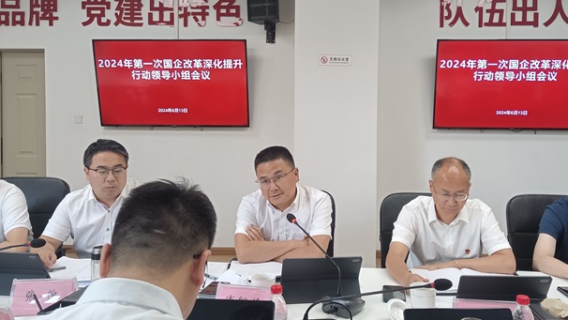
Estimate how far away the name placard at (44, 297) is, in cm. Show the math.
Opposite edges: (11, 291), (77, 289)
True size ≈ 21.5 cm
Size in the image = √((77 - 11)² + (291 - 289)²) = 66 px
Focal length ≈ 530 px
Depth = focal length × true size / size in the image = 530 × 21.5 / 66 = 172.7 cm
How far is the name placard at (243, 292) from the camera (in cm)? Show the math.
Opposite edges: (216, 291), (271, 293)
True size ≈ 17.4 cm
Size in the image = √((271 - 216)² + (293 - 291)²) = 55 px
Depth = focal length × true size / size in the image = 530 × 17.4 / 55 = 167.7 cm
